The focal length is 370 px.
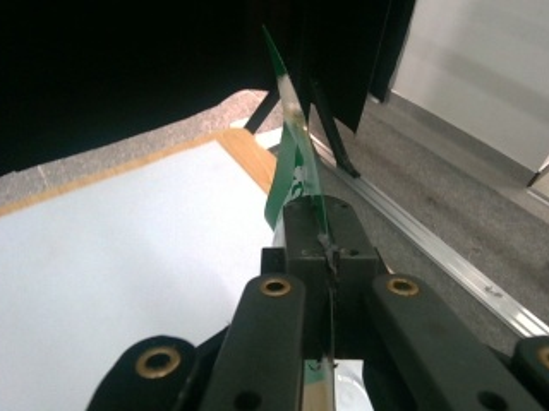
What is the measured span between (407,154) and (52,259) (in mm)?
1435

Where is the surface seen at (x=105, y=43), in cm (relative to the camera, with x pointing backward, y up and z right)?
(-90.0, 39.0, -40.6)

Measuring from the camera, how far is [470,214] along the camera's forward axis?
1343 mm

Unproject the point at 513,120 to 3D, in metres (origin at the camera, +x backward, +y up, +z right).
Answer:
(-1.397, 0.325, 0.915)

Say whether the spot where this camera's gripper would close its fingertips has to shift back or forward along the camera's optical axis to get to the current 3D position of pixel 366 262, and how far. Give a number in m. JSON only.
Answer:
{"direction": "back", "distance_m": 0.034}

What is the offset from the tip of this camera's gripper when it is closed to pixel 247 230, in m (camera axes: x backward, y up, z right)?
(-0.327, -0.023, -0.042)

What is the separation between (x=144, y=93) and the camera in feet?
3.478

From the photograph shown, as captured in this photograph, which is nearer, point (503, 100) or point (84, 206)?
point (84, 206)

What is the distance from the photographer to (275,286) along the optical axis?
7.3 cm

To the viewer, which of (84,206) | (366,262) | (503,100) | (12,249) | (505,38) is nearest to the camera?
(366,262)

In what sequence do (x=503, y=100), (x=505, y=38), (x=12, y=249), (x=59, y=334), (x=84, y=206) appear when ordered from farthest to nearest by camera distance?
(x=503, y=100) > (x=505, y=38) > (x=84, y=206) > (x=12, y=249) > (x=59, y=334)

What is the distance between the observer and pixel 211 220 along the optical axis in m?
0.449

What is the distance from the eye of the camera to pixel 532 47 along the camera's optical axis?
123.6 cm

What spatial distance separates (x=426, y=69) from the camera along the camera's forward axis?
160.0 cm

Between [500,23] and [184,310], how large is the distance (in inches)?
57.92

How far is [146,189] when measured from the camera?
0.479 metres

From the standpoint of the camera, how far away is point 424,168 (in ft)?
4.952

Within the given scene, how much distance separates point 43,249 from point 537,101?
1.547m

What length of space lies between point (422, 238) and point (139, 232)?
3.492 feet

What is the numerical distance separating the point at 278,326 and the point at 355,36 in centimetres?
131.7

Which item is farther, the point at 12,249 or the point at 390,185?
the point at 390,185

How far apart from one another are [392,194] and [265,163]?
3.236ft

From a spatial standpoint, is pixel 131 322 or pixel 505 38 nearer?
pixel 131 322

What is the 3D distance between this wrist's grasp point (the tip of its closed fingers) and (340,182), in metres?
1.371

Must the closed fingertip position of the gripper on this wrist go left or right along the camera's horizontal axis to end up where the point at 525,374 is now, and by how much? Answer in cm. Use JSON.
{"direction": "right", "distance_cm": 2.6}

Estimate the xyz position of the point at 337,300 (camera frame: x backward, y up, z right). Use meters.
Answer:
(-0.080, -0.020, 0.013)

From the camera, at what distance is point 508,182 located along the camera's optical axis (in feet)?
4.809
